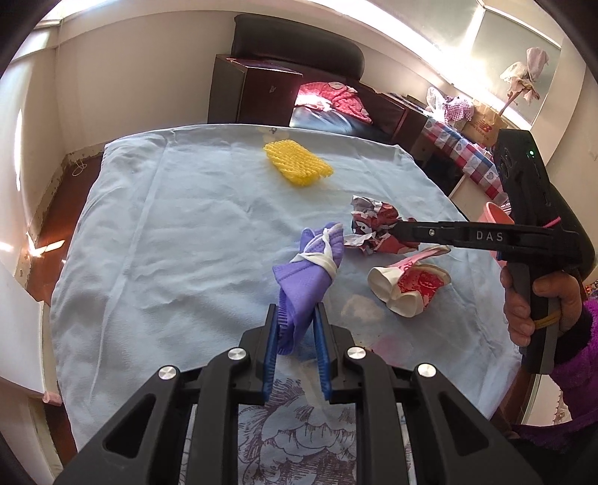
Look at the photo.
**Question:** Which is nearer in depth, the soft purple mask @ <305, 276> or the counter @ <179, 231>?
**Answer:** The soft purple mask

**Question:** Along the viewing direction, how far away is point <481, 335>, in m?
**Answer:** 0.181 metres

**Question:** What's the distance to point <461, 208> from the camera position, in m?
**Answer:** 1.357 metres

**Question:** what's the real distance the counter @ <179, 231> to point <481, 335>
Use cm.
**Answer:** 32.0 centimetres

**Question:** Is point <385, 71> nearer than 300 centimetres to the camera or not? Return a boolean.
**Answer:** True

